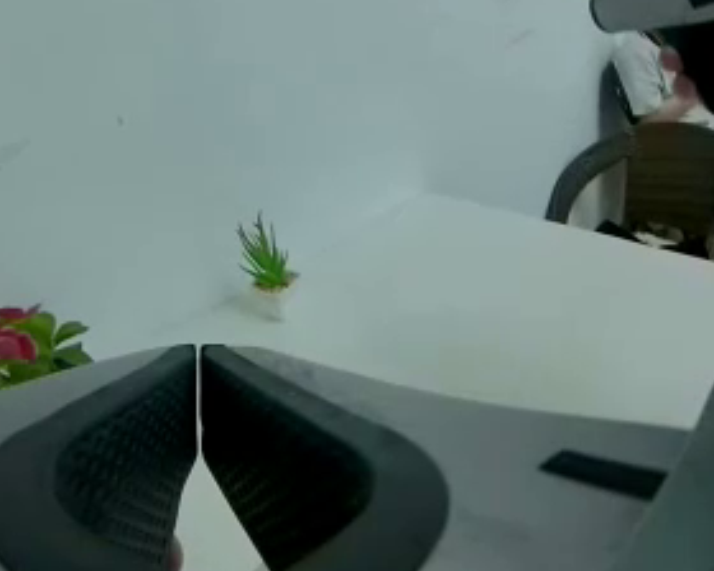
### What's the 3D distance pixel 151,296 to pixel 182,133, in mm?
about 222 mm

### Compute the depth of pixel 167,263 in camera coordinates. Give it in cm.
about 46.2 cm

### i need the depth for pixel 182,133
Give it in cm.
about 40.8 cm

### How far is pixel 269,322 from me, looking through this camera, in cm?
about 49.3 cm

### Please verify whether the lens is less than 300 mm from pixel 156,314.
no

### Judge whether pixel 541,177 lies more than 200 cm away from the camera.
no

